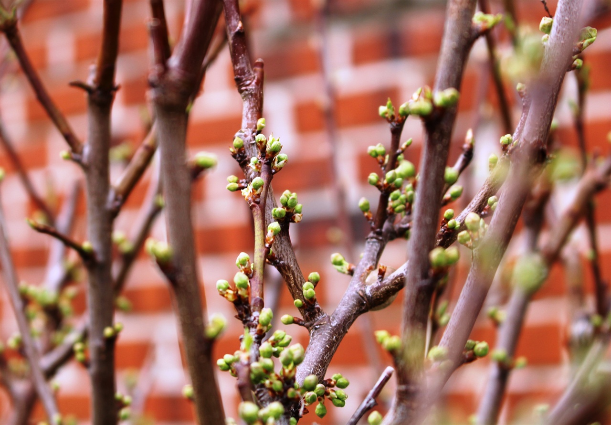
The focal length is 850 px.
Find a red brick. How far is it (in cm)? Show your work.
Position in the image: (363, 107)
Opposite edges: (335, 118), (398, 93)
Span in pixels = √((398 − 335)² + (118 − 93)²) = 68 px
True span ≈ 14.0 cm
Depth = focal length × true span / span in pixels = 850 × 14.0 / 68 = 175.0 cm
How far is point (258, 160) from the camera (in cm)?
95.3
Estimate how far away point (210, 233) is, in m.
1.89
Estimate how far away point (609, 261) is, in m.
1.63
